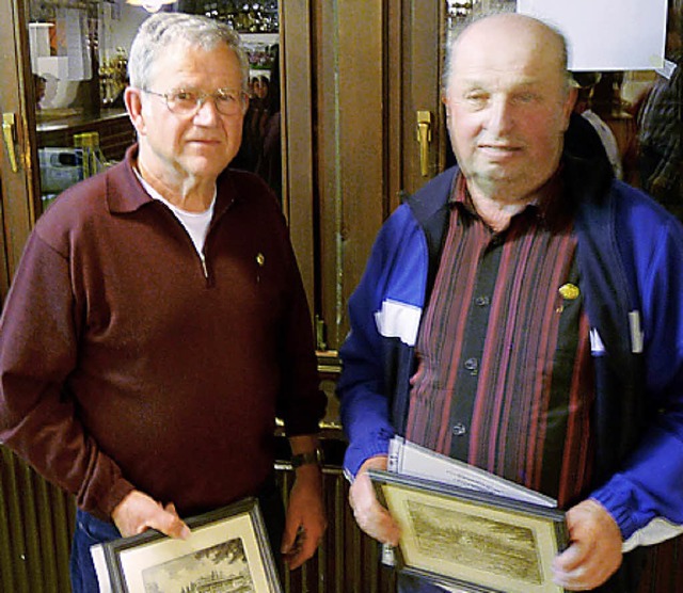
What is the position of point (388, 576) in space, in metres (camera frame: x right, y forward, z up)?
(0.11, 2.16, -0.67)

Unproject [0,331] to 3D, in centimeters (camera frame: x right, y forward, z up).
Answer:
(-54, 142, -5)

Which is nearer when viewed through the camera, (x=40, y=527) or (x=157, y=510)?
(x=157, y=510)

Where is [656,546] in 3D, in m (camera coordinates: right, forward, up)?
(0.70, 2.00, -0.56)

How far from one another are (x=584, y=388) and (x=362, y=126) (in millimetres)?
827

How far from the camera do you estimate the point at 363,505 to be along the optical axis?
1.40 meters

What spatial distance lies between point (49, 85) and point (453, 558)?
1.42 meters

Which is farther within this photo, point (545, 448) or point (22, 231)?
point (22, 231)

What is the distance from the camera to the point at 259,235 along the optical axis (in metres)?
1.56

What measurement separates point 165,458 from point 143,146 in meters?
0.50

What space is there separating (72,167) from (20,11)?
36 centimetres

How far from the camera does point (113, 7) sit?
2.02m

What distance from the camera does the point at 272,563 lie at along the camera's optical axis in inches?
58.2

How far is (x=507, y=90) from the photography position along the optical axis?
129 cm

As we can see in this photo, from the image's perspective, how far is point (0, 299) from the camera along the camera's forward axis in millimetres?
2182

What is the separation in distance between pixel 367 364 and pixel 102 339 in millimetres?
463

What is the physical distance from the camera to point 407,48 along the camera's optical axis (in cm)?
184

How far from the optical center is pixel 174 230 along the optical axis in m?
1.43

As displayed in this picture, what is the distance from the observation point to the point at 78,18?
2053mm

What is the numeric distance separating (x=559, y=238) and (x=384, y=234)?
0.32 metres

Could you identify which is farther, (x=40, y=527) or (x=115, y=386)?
(x=40, y=527)
